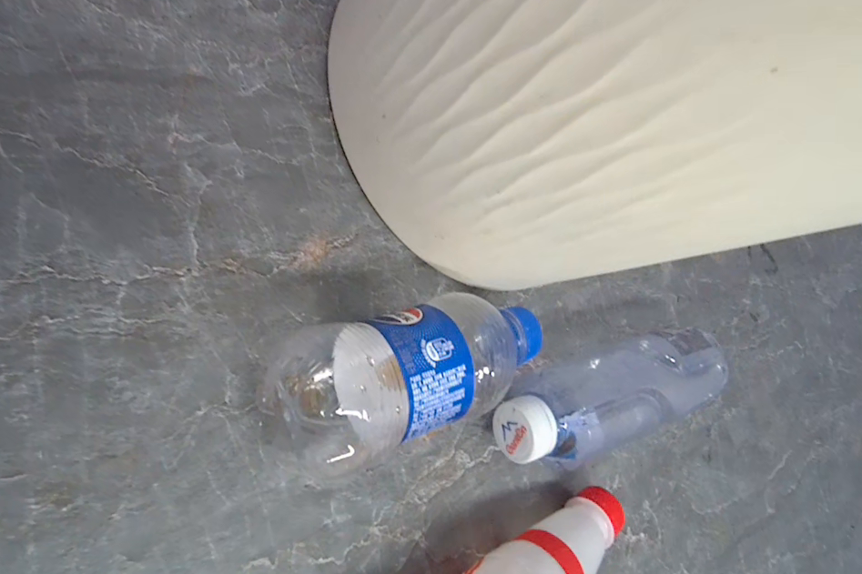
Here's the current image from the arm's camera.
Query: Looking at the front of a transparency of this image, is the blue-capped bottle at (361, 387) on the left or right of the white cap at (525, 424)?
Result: left
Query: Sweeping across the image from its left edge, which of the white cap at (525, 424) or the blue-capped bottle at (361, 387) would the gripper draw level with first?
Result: the blue-capped bottle
